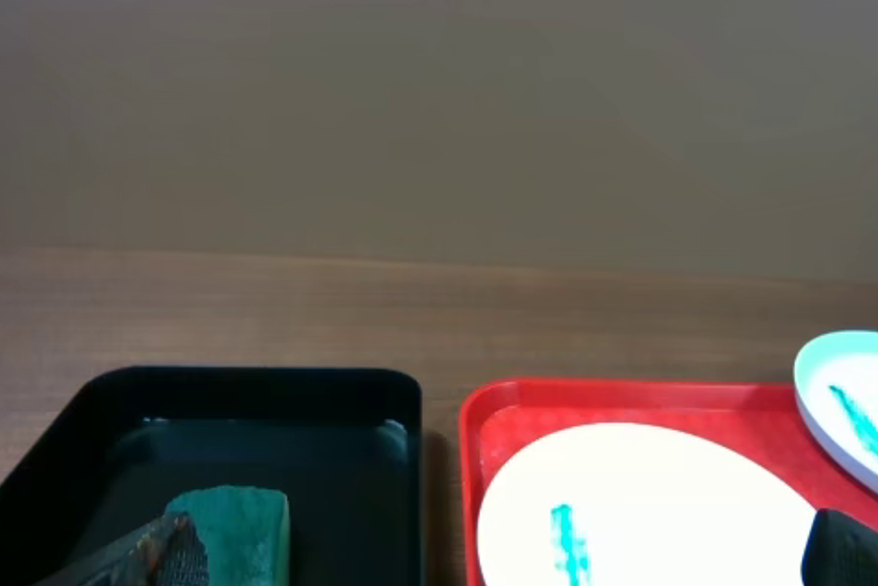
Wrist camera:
Operator: If the gripper moves 9 cm in the direction it points, is it still short of the white plate located at column 636, row 497, or not? True or false?
Robot: true
Operator: what sideways move puts the gripper in line with the white plate located at column 636, row 497?
Robot: The side offset from the fingertips to the white plate located at column 636, row 497 works out to 7.3 cm right.
Operator: Is the red tray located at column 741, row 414 sitting left or right of the fingertips?
Robot: To reach the red tray, the hand has to go right.
Operator: How deep is the red tray relative to the fingertips, in the gripper's pointing direction?
Robot: The along-axis distance from the fingertips to the red tray works out to 28.7 cm.
Operator: Say how far the tool tip is from the green sponge.
Robot: From the fingertips, the distance to the green sponge comes to 21.8 cm.
